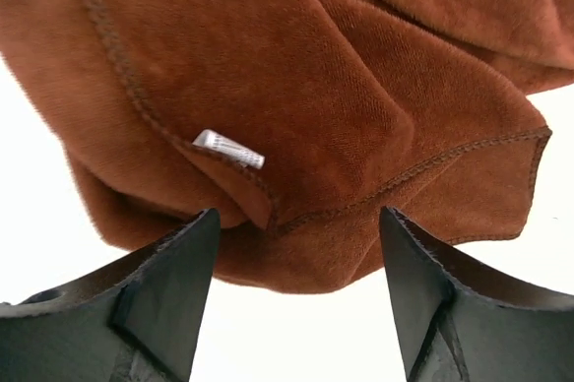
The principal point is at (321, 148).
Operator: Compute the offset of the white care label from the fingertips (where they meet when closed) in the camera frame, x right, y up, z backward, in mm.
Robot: (-36, 28, -2)
